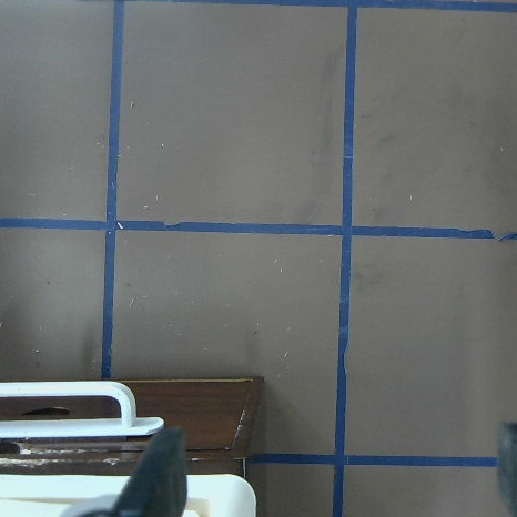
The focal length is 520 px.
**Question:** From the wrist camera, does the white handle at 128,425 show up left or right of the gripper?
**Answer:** It's left for the white handle at 128,425.

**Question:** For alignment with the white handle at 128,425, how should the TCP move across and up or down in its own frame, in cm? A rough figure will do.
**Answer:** It's 15 cm to the left and 10 cm down.

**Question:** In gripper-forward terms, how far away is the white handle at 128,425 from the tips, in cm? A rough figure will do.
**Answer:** Roughly 23 cm.

